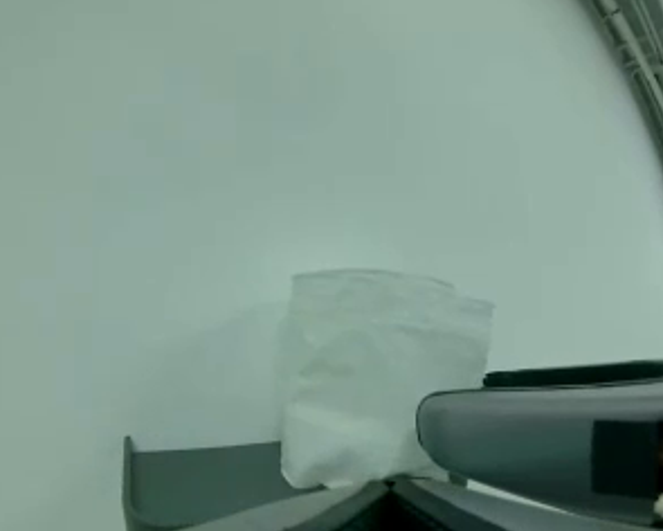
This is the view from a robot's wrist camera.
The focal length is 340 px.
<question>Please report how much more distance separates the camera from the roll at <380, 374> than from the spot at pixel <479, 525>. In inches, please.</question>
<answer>3.0</answer>
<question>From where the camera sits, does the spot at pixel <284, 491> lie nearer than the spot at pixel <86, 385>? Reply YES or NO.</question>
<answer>YES</answer>
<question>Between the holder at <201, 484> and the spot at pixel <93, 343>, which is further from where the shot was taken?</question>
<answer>spot at pixel <93, 343></answer>
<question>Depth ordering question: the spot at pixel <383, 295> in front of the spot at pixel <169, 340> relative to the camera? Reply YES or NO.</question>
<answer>YES</answer>
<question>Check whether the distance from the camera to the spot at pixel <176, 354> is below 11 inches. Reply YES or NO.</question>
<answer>YES</answer>
